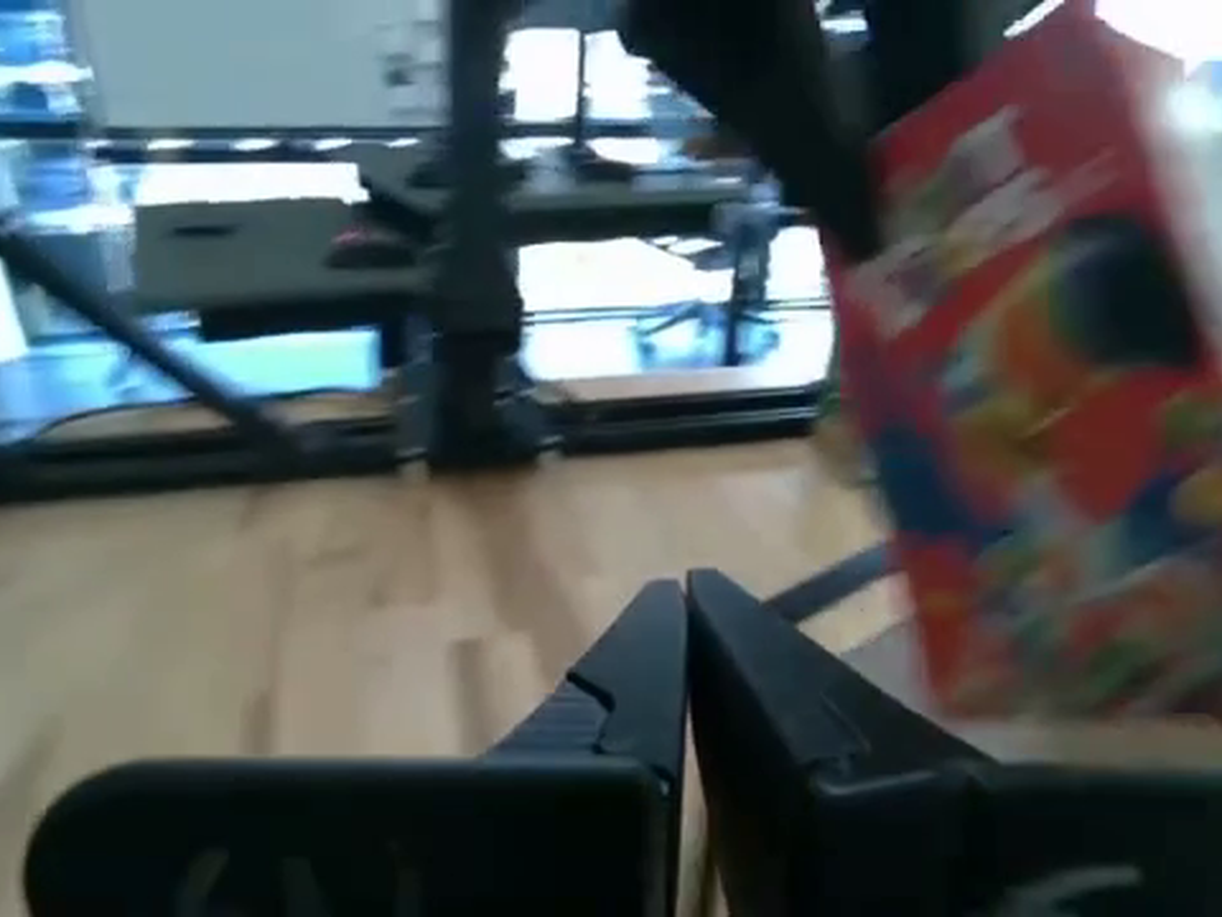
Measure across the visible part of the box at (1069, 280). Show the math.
Actual size ~ 13.3 cm
Endpoints: (1001, 49), (1195, 708)
Size in pixels = sqrt((1195 - 1001)**2 + (708 - 49)**2) = 687 px
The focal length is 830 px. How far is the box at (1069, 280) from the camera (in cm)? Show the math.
Depth = focal length * actual size / size in pixels = 830 * 13.3 / 687 = 16.1 cm
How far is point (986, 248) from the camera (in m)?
0.165
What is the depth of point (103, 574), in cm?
52.0
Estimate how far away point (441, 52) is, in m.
0.504
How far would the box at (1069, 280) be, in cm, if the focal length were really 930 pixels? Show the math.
Depth = focal length * actual size / size in pixels = 930 * 13.3 / 687 = 18.0 cm
